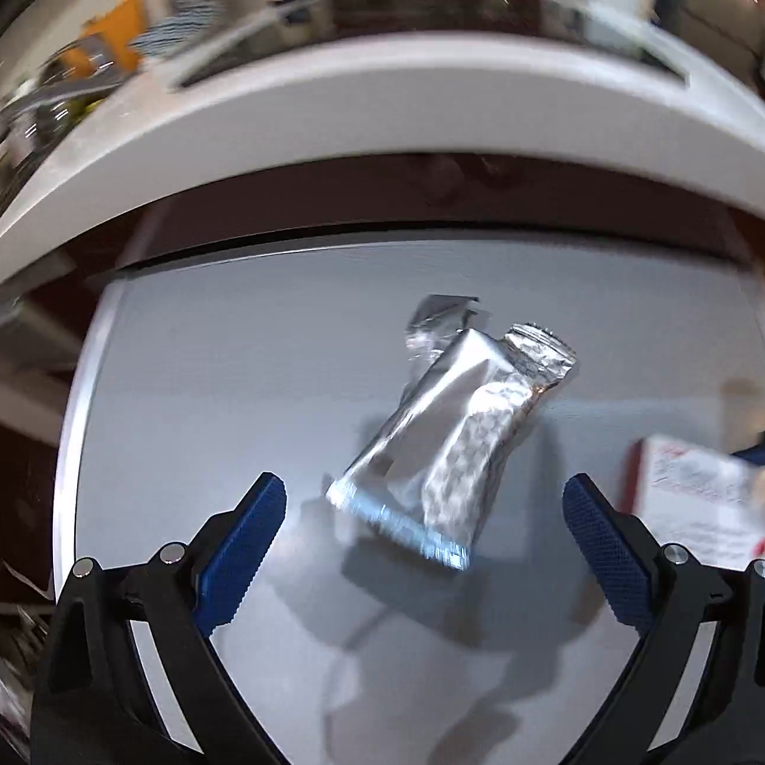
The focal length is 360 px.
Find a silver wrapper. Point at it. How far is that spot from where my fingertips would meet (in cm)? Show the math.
Where the fingertips would meet: at (421, 478), depth ≈ 13.1 cm
Silver wrapper: at (423, 482), depth ≈ 15.0 cm
Forward = object depth - fingertip depth = 15.0 - 13.1 = 1.9 cm
Right of the fingertips ≈ 0.1 cm
Down from the fingertips ≈ 0.7 cm
Total distance = sqrt(forward^2 + right^2 + down^2) = sqrt(1.9^2 + 0.1^2 + 0.7^2) = 2.0 cm
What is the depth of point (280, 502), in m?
0.109
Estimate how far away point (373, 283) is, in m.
0.199
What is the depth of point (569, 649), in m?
0.126
